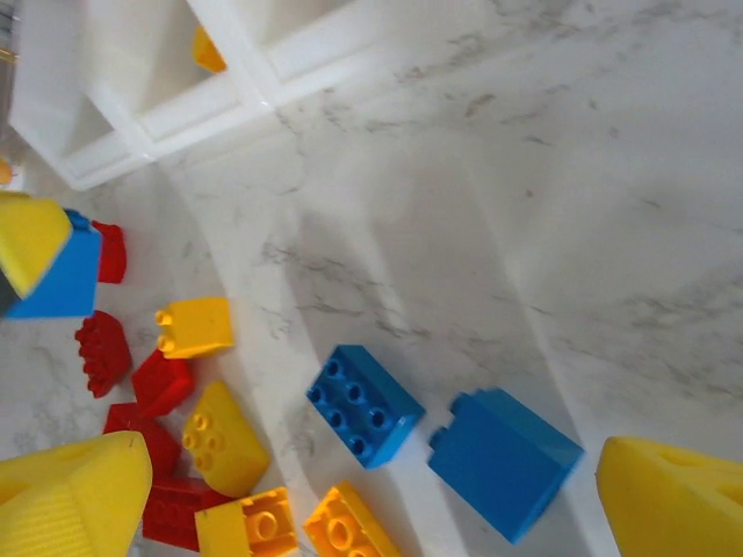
**Question:** Drag the yellow brick near column 230, row 458 horizontally toward the nearest side edge of the frame. Which of its sides is at the back, right or left?
**Answer:** right

**Question:** Suppose the yellow brick near column 230, row 458 stays put and the studs-up blue brick near column 499, row 455 is blown away from it. Would the studs-up blue brick near column 499, row 455 drift to the right in the photo?
**Answer:** yes

**Question:** In a horizontally flipped copy of this image, which side of the studs-up blue brick near column 499, row 455 would the orange-yellow brick near column 341, row 528 be on, right or left?
**Answer:** right

